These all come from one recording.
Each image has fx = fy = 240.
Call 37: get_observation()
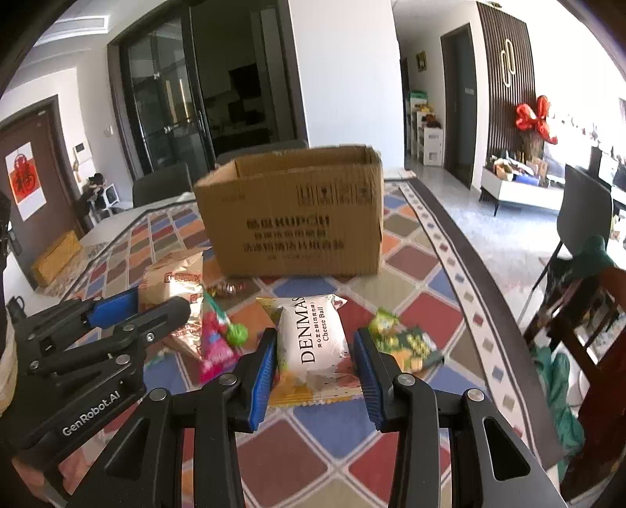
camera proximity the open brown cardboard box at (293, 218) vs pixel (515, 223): The open brown cardboard box at (293, 218)
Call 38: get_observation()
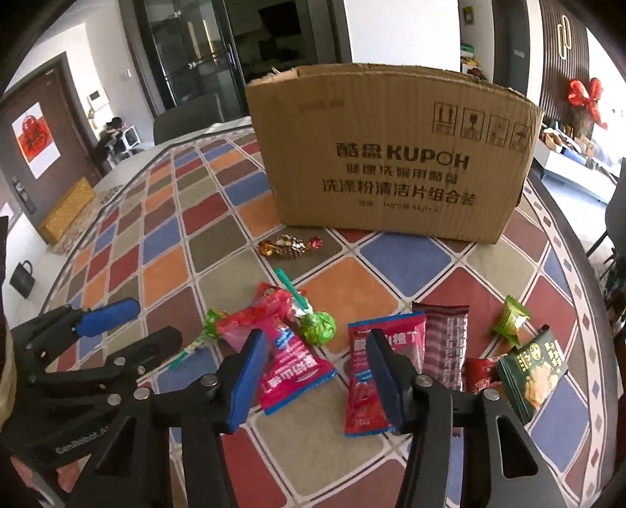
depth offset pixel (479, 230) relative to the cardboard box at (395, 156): 30 millimeters
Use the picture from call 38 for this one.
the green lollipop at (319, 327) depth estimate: 158 millimeters
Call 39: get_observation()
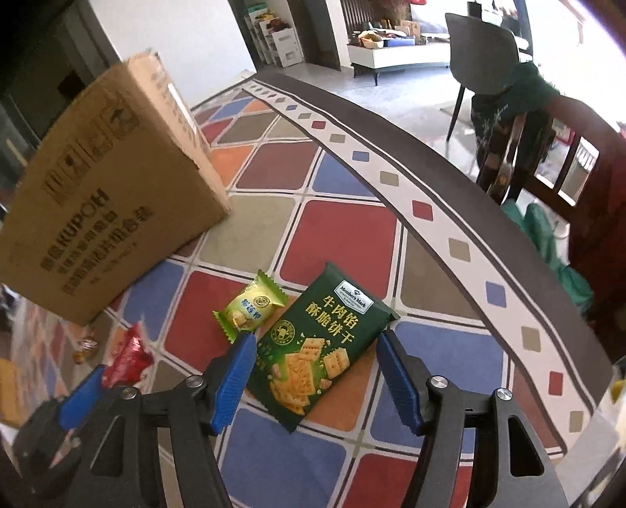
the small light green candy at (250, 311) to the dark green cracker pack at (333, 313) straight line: 46 millimeters
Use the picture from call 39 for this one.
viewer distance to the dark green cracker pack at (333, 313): 122 millimeters
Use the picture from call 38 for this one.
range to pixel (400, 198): 187 millimeters
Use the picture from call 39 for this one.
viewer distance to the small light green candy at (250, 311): 130 millimeters
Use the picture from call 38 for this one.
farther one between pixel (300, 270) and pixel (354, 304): Pixel (300, 270)
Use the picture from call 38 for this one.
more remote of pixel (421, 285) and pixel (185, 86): Pixel (185, 86)
